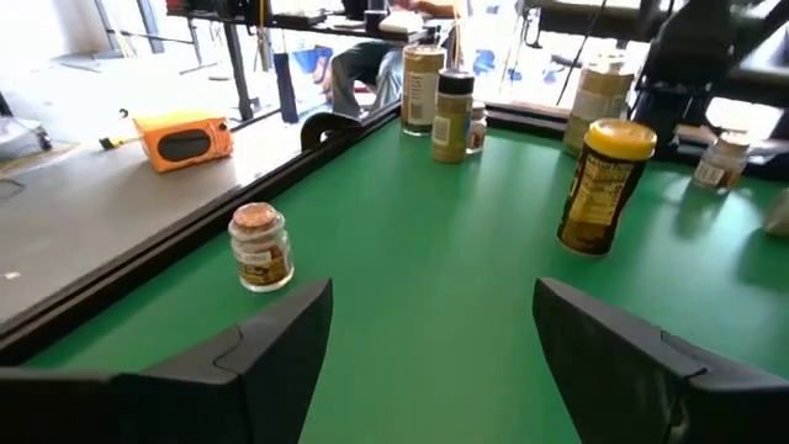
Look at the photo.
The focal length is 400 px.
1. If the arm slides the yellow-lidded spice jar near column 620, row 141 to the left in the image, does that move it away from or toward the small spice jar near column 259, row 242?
toward
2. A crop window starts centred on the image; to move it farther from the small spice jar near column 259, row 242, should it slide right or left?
right
